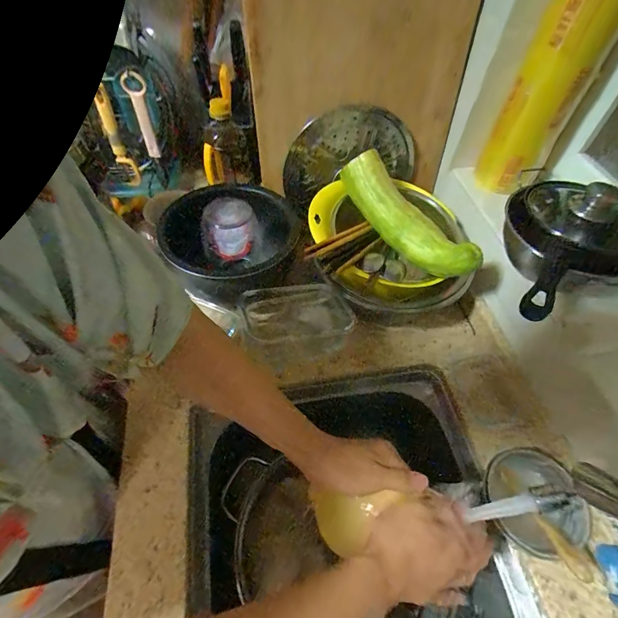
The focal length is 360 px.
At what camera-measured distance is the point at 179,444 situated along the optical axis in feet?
1.693

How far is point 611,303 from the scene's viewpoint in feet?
1.555

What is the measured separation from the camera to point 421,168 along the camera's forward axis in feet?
2.669

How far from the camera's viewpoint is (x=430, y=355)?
61.5cm

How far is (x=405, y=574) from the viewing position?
12.10 inches

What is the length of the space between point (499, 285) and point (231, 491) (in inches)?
19.63

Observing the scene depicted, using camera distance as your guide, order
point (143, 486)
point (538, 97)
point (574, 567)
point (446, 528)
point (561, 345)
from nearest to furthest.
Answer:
point (446, 528) < point (574, 567) < point (143, 486) < point (561, 345) < point (538, 97)

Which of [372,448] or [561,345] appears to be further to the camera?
[561,345]

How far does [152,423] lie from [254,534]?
0.681 feet

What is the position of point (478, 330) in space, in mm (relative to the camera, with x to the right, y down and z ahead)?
(289, 37, 617)

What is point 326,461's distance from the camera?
38.0 cm

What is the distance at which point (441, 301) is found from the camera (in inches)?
22.13

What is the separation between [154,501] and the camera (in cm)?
47.2

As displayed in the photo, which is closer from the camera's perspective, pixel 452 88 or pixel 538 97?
pixel 452 88

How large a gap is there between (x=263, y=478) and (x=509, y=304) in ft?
1.483

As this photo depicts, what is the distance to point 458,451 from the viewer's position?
1.747ft

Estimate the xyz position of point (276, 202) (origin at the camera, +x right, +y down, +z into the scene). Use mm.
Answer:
(-60, -198, 670)

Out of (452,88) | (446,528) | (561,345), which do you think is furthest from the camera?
(452,88)

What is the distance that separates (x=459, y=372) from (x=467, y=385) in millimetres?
23

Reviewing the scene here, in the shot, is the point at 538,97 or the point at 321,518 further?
the point at 538,97

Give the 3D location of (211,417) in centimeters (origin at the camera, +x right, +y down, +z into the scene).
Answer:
(-14.5, 16.0, 53.7)

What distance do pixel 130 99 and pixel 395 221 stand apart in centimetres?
50.4

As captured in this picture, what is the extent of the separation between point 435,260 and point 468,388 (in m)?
0.214
